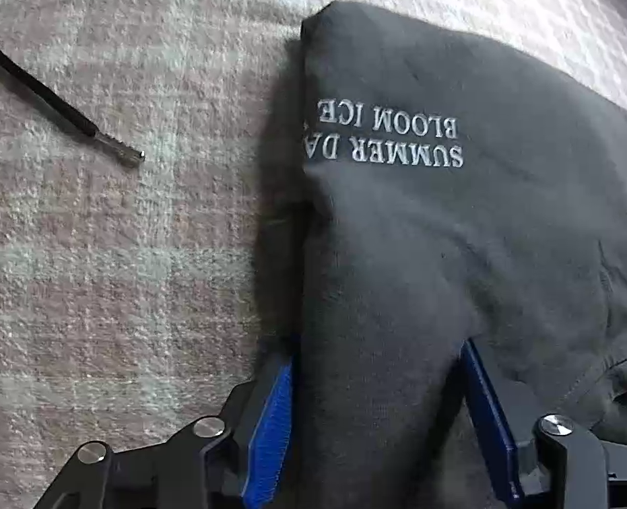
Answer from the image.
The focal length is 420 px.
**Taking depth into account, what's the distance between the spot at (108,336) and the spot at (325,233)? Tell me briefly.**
Straight line: 6.8 cm.

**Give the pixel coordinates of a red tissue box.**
There isn't a red tissue box in this view.

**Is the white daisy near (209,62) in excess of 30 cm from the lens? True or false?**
I can't find the white daisy in this picture.

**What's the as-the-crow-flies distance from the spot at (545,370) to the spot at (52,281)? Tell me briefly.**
About 16.4 cm, straight-line.

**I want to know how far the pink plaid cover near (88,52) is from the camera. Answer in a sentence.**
Its depth is about 12.1 cm.

